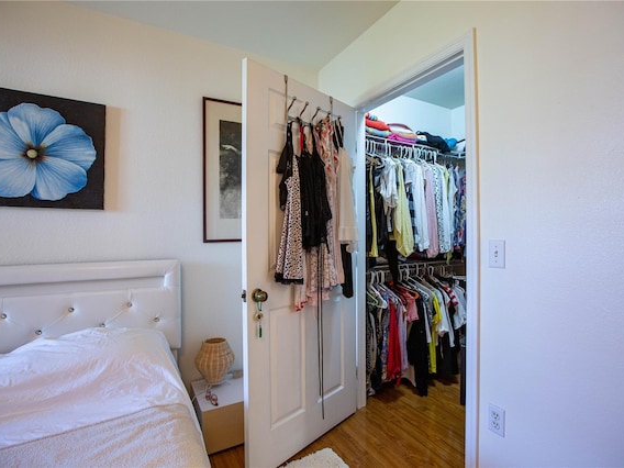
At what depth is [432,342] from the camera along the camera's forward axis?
2367mm

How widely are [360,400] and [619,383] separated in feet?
5.09

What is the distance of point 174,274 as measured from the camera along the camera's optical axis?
6.40 ft

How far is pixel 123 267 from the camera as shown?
1828 millimetres

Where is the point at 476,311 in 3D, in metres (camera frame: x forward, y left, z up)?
(1.33, -0.74, -0.35)

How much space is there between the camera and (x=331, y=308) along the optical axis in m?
1.90

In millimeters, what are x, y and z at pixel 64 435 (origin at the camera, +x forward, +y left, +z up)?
(1084, 856, -699)

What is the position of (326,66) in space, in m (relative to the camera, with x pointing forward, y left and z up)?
(2.40, -0.12, 1.33)

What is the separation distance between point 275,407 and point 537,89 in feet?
6.05

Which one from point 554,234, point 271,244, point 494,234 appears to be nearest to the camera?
point 554,234

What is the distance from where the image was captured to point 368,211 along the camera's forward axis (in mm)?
2235

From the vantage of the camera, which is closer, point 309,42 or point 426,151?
point 309,42

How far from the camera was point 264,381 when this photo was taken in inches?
59.9

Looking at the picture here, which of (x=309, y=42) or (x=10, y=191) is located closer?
(x=10, y=191)

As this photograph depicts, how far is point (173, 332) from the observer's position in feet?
6.32

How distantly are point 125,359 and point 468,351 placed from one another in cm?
156

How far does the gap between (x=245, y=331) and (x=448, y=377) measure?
2085 mm

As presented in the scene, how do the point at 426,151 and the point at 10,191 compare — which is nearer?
the point at 10,191

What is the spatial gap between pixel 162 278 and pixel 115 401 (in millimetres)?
814

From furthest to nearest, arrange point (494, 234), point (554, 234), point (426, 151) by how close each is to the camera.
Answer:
1. point (426, 151)
2. point (494, 234)
3. point (554, 234)

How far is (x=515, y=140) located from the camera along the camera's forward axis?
119 centimetres

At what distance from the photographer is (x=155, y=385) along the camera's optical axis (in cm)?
135

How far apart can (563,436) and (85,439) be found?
5.49 ft
